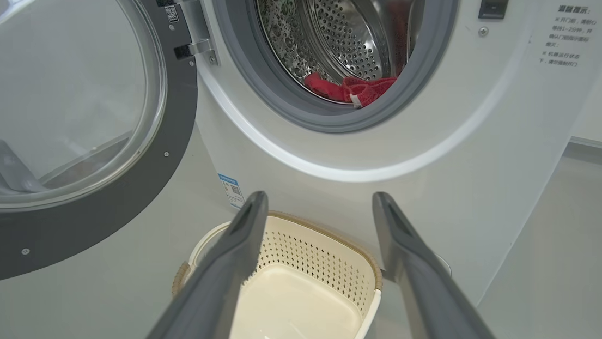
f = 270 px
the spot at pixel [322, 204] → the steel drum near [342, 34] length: 442 mm
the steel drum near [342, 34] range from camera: 660 mm
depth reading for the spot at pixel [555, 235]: 536 mm
